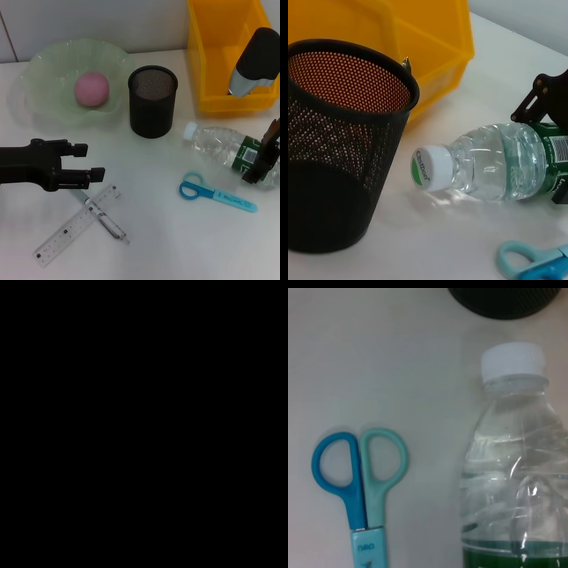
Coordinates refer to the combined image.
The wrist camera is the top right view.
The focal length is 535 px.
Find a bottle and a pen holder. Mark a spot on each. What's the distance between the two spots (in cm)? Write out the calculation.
Bottle: at (490, 163), depth ≈ 40.0 cm
Pen holder: at (336, 145), depth ≈ 28.9 cm
Offset in the image plane ≈ 9.6 cm
Depth offset = 40.0 - 28.9 = 11.1 cm
Total distance = sqrt(offset in the image plane^2 + depth offset^2) = sqrt(9.6^2 + 11.1^2) = 14.7 cm
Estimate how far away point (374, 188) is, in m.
0.324
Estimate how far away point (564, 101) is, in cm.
42.8
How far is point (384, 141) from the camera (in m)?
0.301
